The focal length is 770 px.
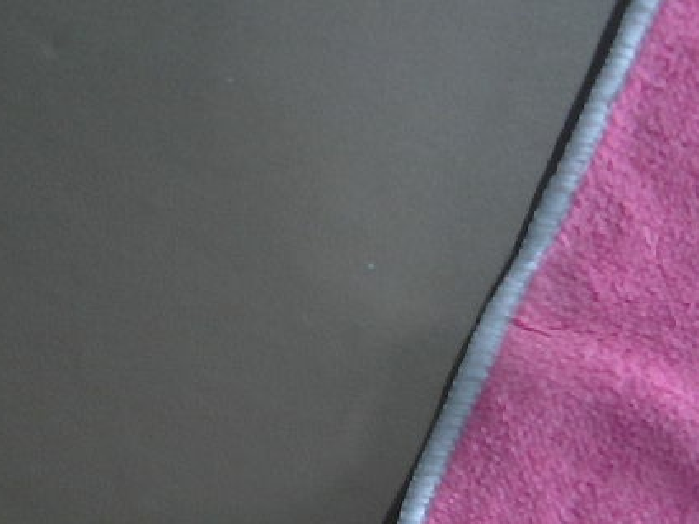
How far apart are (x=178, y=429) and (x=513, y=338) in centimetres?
8.1

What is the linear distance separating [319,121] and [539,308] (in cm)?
6.8

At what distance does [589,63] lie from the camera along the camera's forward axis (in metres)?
0.18

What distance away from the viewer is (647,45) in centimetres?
18.1

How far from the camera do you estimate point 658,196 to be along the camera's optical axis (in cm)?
18.0

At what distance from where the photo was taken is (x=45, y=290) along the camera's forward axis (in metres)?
0.18

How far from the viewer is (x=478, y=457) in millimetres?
177

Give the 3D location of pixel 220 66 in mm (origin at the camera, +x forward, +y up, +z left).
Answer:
(179, 45, 30)

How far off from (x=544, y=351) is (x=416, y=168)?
5.2 centimetres

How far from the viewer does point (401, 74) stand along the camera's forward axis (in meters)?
0.18

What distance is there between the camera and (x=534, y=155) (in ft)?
0.59

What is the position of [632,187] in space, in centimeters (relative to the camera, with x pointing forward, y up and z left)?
(18.0, 1.7, -6.6)

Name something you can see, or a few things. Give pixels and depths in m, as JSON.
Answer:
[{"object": "edging", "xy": [482, 371], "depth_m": 0.178}]

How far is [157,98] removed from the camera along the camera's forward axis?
0.586ft

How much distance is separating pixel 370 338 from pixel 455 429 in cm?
2.9
